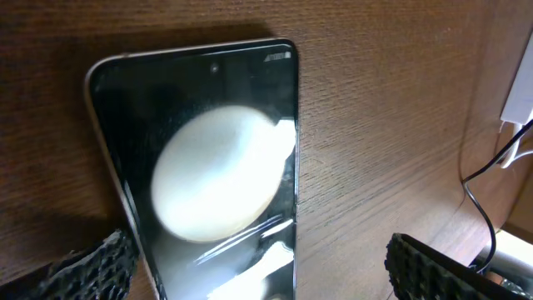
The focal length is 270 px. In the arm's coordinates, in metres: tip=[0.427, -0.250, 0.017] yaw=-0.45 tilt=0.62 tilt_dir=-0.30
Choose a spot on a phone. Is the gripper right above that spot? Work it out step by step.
Phone: pixel (193, 104)
Going straight down, the gripper lands at: (234, 215)
Offset right in the image: about -0.014 m
Offset up in the image: about 0.048 m
Image right, in the arm's axes = (cos(yaw), sin(yaw)) = (cos(-0.45), sin(-0.45)) = (0.900, -0.435)
Image up, in the arm's axes = (-sin(yaw), cos(yaw)) = (0.435, 0.900)
Move = offset right * image right + offset up * image up = -0.014 * (0.900, -0.435) + 0.048 * (0.435, 0.900) = (0.008, 0.049) m
New position = tip + move = (0.427, -0.250) + (0.008, 0.049) = (0.435, -0.201) m
Length of the move = sqrt(0.008^2 + 0.049^2) = 0.050 m
Lined up (within 0.02 m)? 0.050 >= 0.02, so no
